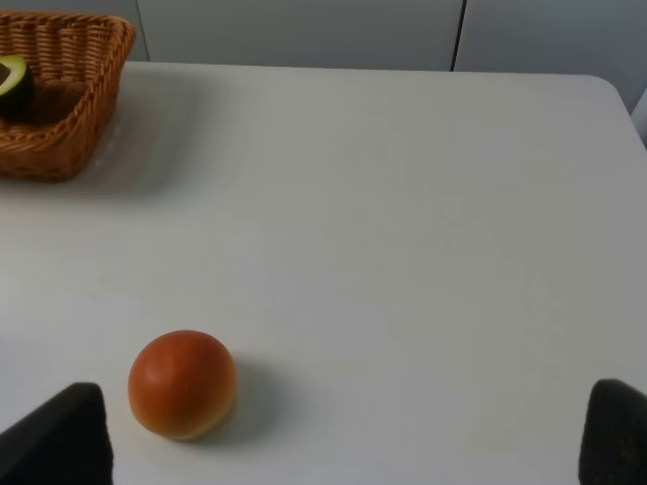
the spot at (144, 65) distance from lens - 64.3 centimetres
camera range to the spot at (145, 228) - 49.4 centimetres
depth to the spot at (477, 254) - 49.0 centimetres
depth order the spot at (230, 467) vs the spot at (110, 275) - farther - The spot at (110, 275)
